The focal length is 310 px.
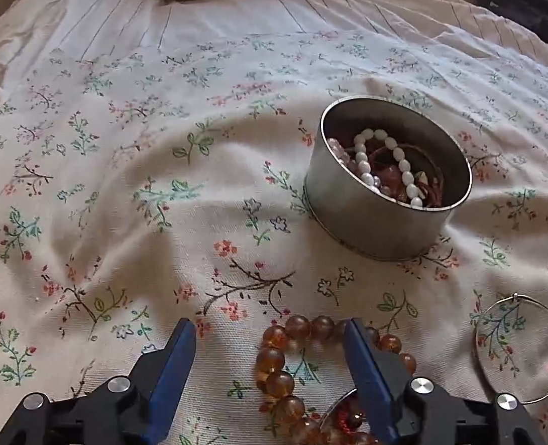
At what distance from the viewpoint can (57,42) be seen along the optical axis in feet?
1.212

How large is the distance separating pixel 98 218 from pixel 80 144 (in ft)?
0.349

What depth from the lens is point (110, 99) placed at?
283 mm

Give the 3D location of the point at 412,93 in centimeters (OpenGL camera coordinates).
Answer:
(12.3, 11.7, -24.0)

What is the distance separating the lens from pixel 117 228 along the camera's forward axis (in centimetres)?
17.5

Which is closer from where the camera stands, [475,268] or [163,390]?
[163,390]

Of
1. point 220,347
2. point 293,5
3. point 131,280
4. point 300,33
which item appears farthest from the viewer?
point 293,5

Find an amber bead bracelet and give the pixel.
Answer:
(277, 381)

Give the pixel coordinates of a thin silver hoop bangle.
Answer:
[515,351]

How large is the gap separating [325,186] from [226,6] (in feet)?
1.963

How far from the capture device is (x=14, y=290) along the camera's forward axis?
0.489ft

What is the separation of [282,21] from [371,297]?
0.503 metres

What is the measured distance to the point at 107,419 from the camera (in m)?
0.057

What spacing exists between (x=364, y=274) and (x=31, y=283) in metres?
0.211

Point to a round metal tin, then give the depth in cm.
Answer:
(380, 225), 15.3 cm

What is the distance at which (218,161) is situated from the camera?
0.199 meters

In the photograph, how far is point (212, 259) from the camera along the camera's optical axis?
0.150m

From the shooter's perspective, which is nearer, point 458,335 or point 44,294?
point 458,335

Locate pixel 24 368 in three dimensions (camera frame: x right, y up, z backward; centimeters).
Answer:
(-14.9, -8.3, -12.3)

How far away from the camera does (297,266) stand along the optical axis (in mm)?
156
